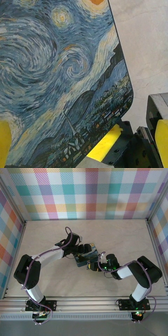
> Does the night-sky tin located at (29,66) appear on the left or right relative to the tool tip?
Left
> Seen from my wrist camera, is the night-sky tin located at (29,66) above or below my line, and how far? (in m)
Up 0.024 metres
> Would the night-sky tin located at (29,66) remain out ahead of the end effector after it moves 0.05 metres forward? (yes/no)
No
